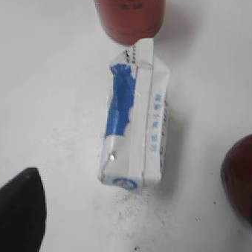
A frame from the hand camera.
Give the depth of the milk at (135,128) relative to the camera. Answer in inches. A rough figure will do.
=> Roughly 7 inches from the viewpoint.
